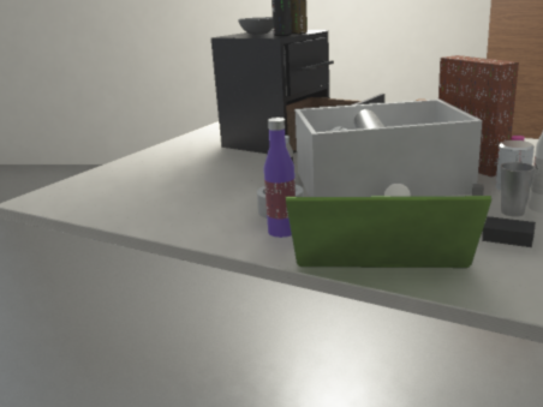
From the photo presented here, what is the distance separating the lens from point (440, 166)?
1.26 meters

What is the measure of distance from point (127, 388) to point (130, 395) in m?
0.04

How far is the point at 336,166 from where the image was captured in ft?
4.05

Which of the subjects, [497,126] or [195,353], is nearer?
[497,126]

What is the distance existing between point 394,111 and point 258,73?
16.00 inches

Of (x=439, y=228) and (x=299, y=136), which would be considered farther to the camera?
(x=299, y=136)

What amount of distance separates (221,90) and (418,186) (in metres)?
0.72

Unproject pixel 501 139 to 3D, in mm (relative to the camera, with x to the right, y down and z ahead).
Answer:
(562, -156, 1363)

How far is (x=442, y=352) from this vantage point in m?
1.93

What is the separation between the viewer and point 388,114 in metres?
1.46

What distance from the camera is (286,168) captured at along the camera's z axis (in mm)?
1083

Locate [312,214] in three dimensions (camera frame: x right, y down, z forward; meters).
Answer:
(0.065, 0.017, 0.877)

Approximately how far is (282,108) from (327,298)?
3.239ft

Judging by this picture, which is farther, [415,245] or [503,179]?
[503,179]

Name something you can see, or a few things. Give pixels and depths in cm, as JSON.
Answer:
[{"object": "cup", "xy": [515, 187], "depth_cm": 112.5}, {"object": "can", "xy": [298, 9], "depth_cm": 162.6}, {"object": "laptop", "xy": [387, 231], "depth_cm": 89.6}]

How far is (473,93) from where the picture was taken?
4.520ft

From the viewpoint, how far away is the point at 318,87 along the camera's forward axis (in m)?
1.74

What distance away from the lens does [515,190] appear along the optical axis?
1.13m
